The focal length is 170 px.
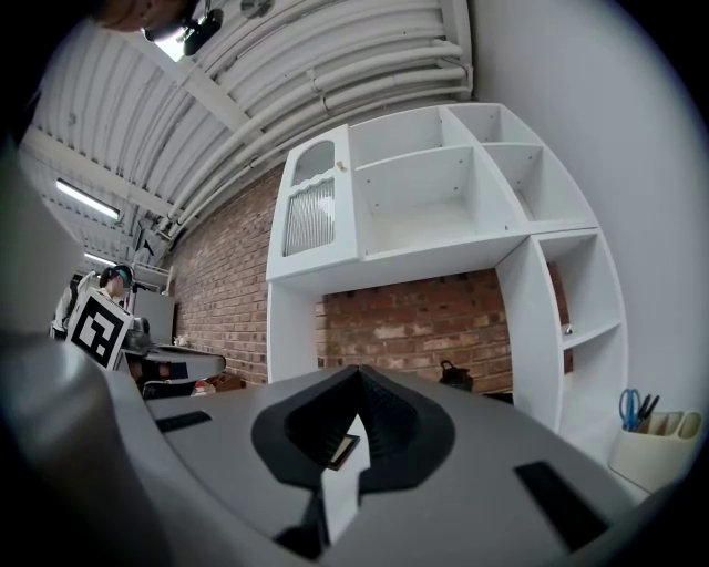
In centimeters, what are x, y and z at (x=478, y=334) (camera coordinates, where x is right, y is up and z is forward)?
(42.3, -18.0, 50.4)

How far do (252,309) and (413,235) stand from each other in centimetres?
96.2

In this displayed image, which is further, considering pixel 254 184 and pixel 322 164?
pixel 254 184

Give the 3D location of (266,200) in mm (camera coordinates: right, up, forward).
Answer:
(-718, 653, 1138)

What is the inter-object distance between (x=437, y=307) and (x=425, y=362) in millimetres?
205

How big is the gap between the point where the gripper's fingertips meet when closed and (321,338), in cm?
64.4

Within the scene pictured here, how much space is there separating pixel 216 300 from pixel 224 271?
0.236m

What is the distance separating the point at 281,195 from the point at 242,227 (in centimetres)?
93.3

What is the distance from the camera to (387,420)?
0.072 metres

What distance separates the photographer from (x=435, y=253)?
1.171ft

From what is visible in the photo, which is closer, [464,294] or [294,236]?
[294,236]

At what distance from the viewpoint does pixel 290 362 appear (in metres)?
0.477

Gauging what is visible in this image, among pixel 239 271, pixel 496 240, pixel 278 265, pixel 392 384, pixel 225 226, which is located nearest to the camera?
pixel 392 384

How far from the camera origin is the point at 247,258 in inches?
40.70

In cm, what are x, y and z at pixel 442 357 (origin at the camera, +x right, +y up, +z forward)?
(30.0, -25.9, 53.0)

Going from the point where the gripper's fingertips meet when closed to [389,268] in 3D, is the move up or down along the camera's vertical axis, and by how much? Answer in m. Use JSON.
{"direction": "up", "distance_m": 0.094}

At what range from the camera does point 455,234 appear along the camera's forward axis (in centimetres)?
54.7

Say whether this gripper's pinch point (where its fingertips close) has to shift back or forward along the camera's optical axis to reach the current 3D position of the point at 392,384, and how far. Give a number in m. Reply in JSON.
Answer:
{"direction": "back", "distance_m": 0.028}

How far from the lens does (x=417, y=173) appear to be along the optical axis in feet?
1.555

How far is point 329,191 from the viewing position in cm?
46.2

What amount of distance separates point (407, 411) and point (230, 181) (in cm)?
204.9

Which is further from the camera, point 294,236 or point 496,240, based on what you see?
point 294,236

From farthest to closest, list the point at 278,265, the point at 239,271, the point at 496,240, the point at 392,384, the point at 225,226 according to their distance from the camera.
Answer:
the point at 225,226, the point at 239,271, the point at 278,265, the point at 496,240, the point at 392,384

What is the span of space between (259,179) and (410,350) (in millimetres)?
1813

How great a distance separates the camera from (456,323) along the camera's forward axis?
540 millimetres

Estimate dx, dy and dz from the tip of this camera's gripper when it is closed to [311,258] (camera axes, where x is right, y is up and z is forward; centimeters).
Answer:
(-11.0, 11.8, 30.4)

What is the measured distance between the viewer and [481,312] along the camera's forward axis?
0.517 metres
